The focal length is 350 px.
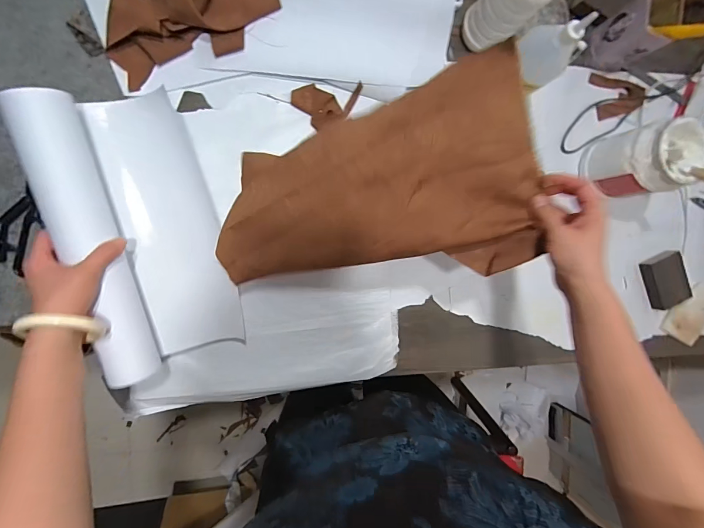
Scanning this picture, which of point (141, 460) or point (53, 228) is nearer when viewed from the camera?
point (53, 228)

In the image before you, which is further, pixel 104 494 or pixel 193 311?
pixel 104 494

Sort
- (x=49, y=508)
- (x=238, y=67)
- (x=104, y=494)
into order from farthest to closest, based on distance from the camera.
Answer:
(x=104, y=494) → (x=238, y=67) → (x=49, y=508)

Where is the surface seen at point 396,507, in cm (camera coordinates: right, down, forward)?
(3.1, 17.3, 24.6)

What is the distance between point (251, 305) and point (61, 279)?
28.5cm

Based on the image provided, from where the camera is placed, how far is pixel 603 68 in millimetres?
678

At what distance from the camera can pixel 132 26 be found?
509 millimetres

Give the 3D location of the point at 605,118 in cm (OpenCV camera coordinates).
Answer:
(51.3, -29.4, 70.1)

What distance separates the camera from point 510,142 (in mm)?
426

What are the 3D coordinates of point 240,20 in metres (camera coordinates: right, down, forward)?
(-0.171, -0.374, 0.533)

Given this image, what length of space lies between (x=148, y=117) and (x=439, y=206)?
0.409m

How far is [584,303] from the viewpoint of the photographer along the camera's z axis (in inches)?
15.57

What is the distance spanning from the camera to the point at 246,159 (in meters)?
0.470

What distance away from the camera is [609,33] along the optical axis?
625 mm

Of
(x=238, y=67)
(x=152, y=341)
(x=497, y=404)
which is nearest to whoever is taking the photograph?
(x=152, y=341)

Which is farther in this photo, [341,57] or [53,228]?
[341,57]

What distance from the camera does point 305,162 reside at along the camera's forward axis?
16.74 inches

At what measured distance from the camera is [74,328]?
39.0 centimetres

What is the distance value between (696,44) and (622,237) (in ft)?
1.308

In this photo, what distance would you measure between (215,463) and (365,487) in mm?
1348

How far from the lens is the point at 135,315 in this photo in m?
0.473

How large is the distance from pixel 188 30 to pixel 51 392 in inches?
20.68

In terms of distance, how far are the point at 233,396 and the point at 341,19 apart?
65.3 centimetres
